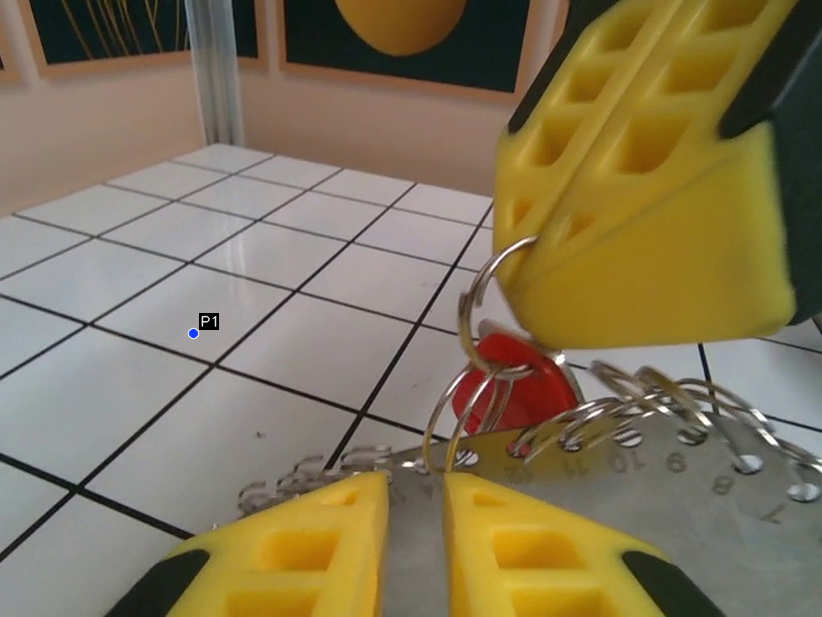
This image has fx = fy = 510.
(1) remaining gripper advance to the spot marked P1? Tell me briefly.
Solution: 9.0 inches ahead.
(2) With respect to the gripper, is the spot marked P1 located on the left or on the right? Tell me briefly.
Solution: From what I can see, left.
